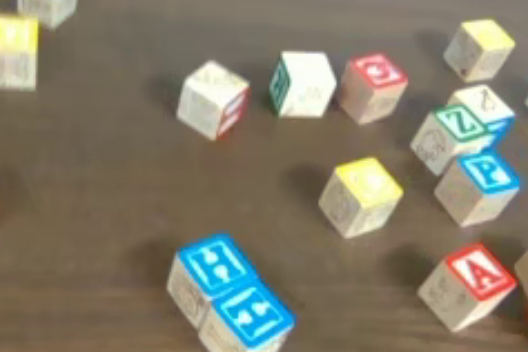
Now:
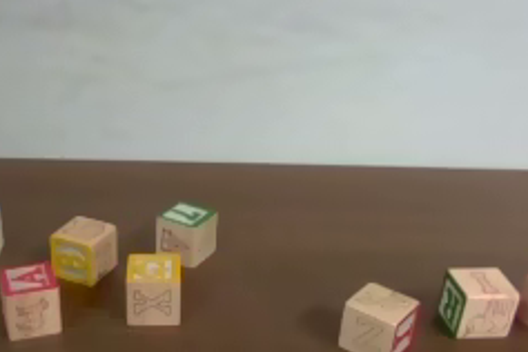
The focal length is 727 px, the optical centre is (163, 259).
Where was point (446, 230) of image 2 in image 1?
[294, 4]
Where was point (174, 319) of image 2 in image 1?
[30, 83]
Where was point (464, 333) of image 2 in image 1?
[285, 111]
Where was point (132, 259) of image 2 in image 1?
out of view
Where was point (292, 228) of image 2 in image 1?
out of view
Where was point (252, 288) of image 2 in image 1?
[106, 54]
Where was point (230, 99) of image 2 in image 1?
out of view
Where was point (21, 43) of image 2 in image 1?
out of view
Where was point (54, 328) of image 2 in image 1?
out of view
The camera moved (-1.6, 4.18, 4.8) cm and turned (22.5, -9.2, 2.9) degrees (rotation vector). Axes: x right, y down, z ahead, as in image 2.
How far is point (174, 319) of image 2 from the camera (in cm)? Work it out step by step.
In image 1: (30, 83)
Lens distortion: small
With the camera's turn undone = (30, 83) rotated by (-22.5, 9.2, -2.9) degrees = (149, 378)
Disparity in y = 378 - 319 = 59 px
Pixels from centre = 378 - 259 = 119 px
Depth = (focal length · move down - pixels from centre · move ahead) / disparity = (727 · 4.18 - 119 · 4.8) / 59 = (3038.86 - 571.2) / 59 = 2467.66 / 59 = 41.8 cm
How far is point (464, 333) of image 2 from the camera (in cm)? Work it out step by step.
In image 1: (285, 111)
Lens distortion: small
With the camera's turn undone = (285, 111) rotated by (-22.5, 9.2, -2.9) degrees = (410, 391)
Disparity in y = 391 - 333 = 58 px
Pixels from centre = 391 - 259 = 132 px
Depth = (focal length · move down - pixels from centre · move ahead) / disparity = (727 · 4.18 - 132 · 4.8) / 58 = (3038.86 - 633.6) / 58 = 2405.26 / 58 = 41.5 cm
